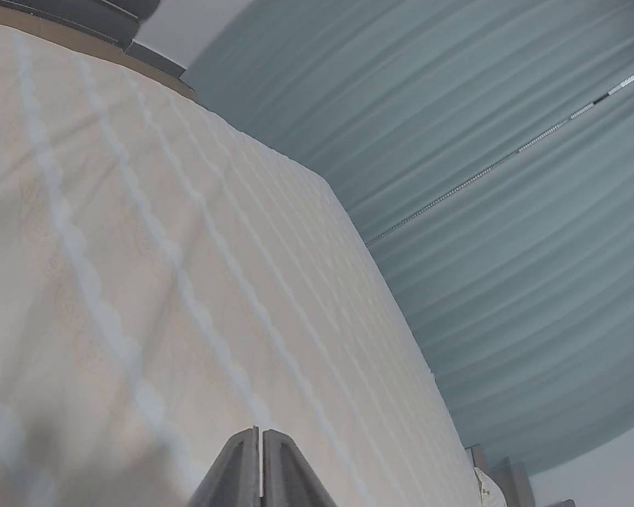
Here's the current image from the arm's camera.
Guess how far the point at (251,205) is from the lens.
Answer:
39.6 cm
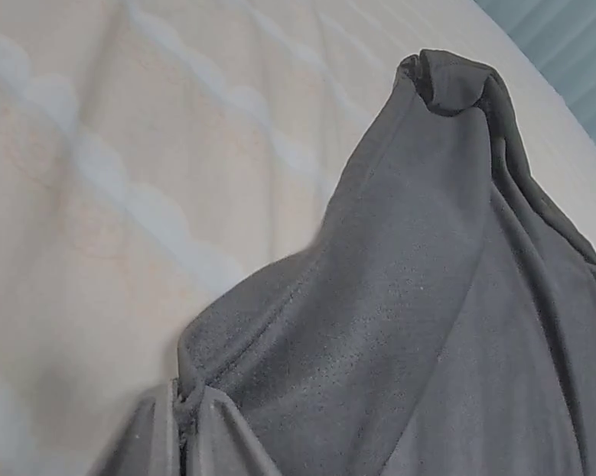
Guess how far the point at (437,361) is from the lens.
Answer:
16.5 cm
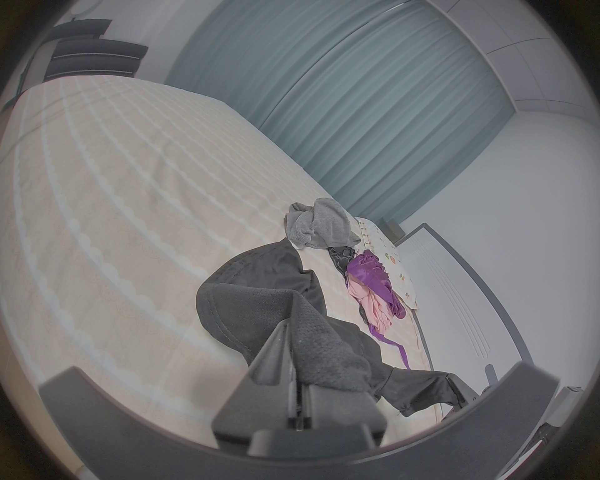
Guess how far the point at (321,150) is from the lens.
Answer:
137.3 cm
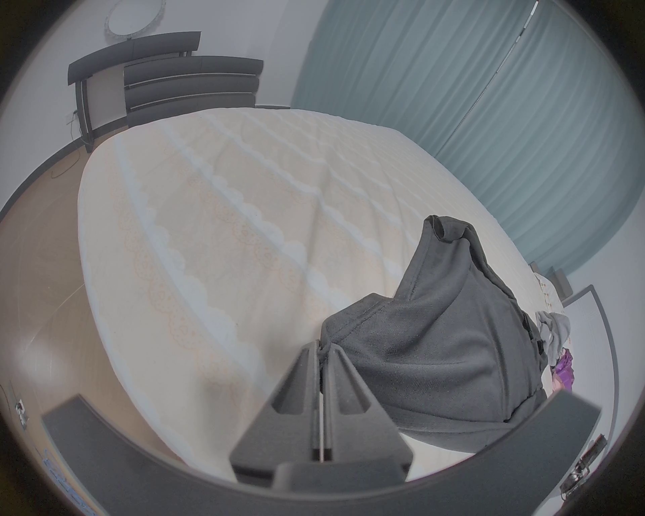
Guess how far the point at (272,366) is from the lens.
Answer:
9.4 cm
